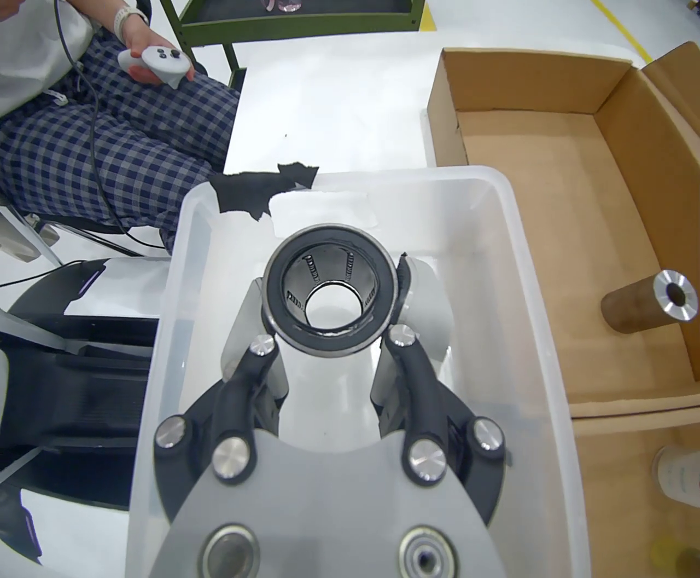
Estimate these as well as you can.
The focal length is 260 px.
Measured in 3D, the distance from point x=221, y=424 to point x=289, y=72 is 43 cm.
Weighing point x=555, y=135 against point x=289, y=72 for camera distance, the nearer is point x=555, y=135.
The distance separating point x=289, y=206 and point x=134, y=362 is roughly 57 cm.
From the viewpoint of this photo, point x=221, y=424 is 7 cm away.
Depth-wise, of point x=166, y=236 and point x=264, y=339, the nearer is point x=264, y=339.
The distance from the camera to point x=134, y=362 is 52 cm.
